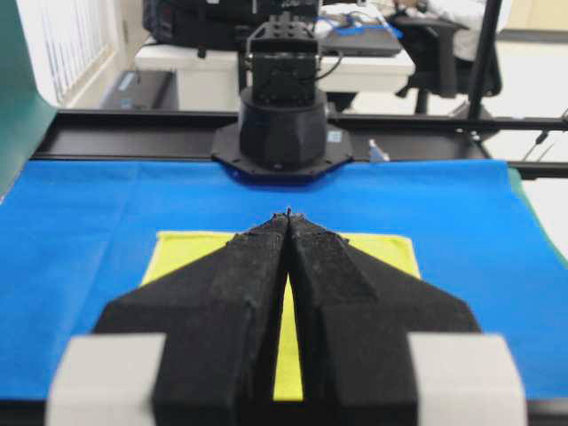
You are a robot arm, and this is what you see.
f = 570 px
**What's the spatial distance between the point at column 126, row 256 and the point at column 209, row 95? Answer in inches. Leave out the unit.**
32.5

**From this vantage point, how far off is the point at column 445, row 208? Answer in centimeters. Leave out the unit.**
68.8

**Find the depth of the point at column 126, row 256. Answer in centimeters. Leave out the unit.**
59.2

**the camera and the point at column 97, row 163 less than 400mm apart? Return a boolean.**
False

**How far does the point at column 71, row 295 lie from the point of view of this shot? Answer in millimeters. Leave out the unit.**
538

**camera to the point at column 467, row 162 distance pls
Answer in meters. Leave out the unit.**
0.751

